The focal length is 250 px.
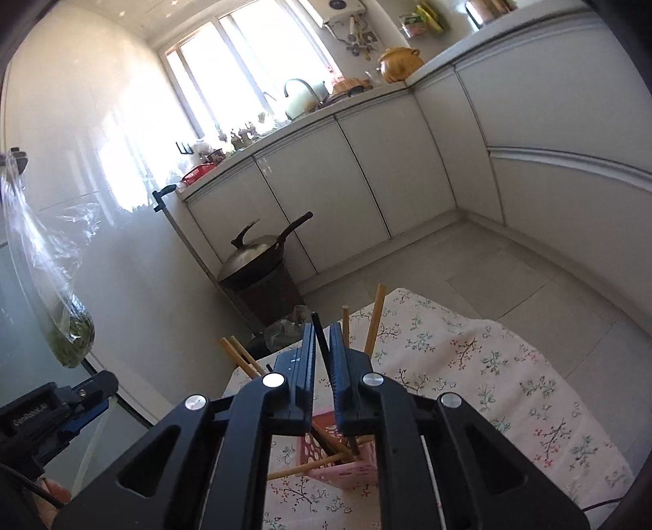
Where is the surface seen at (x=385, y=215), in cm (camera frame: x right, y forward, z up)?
(30.9, 116.4, 26.3)

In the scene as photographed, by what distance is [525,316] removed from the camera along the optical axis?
545mm

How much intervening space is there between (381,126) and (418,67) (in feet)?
1.181

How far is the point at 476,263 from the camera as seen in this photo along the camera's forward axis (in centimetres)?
87.1

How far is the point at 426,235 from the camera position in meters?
1.230

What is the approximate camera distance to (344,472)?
0.175m

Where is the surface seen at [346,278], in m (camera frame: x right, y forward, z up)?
(0.131, 1.290, -0.046)

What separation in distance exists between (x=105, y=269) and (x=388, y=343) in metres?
0.727

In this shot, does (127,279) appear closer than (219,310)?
Yes

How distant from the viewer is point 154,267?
2.371ft

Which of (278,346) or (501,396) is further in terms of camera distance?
(278,346)

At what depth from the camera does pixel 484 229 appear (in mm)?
1015

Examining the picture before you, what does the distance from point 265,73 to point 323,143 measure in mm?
975

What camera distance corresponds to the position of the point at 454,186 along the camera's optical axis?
1.072 m

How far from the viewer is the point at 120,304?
516 millimetres

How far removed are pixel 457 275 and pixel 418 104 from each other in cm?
80.9

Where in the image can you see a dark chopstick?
(320, 334)

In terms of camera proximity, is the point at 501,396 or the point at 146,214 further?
the point at 146,214
